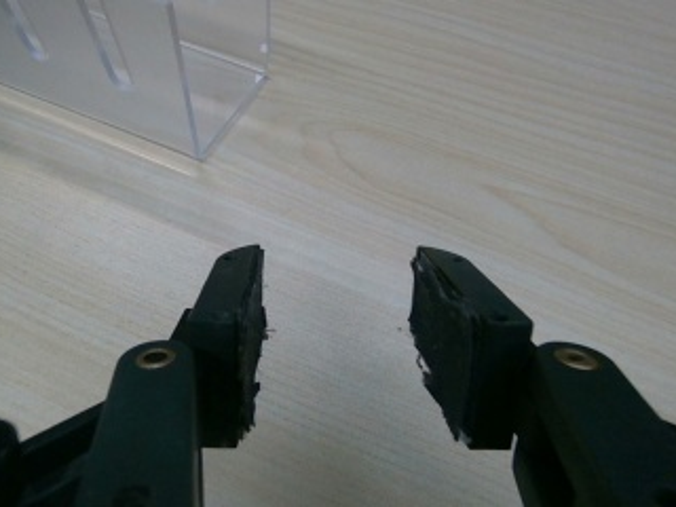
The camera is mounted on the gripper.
Behind the spot at (47, 227), at a greater camera distance, sits the spot at (461, 87), by 7.2 centimetres.
The spot at (355, 36) sits 24.5 centimetres from the camera.
Seen from the camera, the spot at (72, 123) lies at a depth of 18.9 centimetres.
